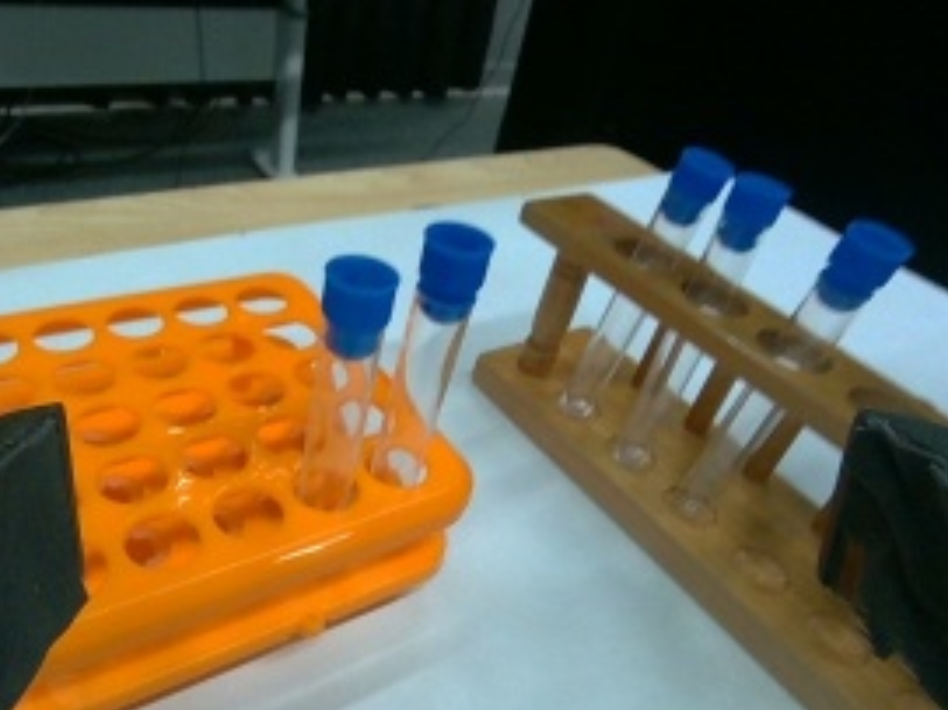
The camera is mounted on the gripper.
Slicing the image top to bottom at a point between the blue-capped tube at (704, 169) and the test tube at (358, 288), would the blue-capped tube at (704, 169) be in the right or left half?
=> right
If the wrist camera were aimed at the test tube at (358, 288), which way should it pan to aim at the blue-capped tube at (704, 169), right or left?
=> right
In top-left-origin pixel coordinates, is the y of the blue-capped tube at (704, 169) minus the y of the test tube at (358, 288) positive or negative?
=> negative
